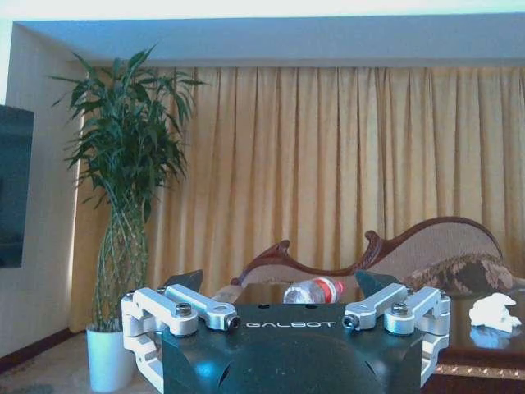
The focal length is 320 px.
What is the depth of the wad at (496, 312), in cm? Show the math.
Physical size ~ 6.4 cm
Edges: (493, 328), (500, 293)
Size in pixels = sqrt((500 - 493)**2 + (328 - 293)**2) = 36 px
Distance = focal length * physical size / size in pixels = 320 * 6.4 / 36 = 56.9 cm
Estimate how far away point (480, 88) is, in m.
2.646
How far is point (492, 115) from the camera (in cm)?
261.6
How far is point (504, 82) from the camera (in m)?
2.640
